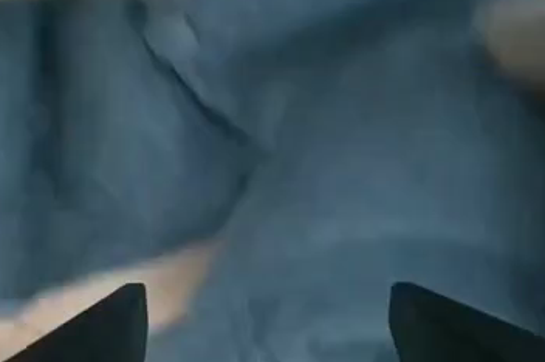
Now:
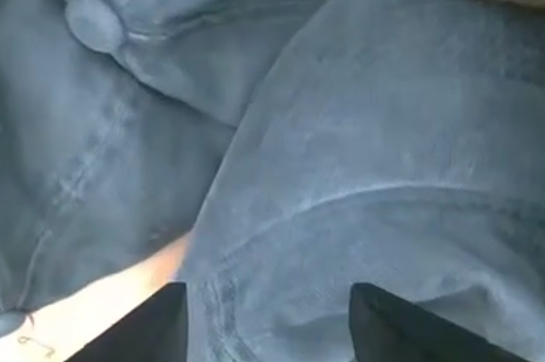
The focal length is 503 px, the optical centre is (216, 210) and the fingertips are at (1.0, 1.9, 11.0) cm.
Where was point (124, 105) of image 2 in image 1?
[173, 113]
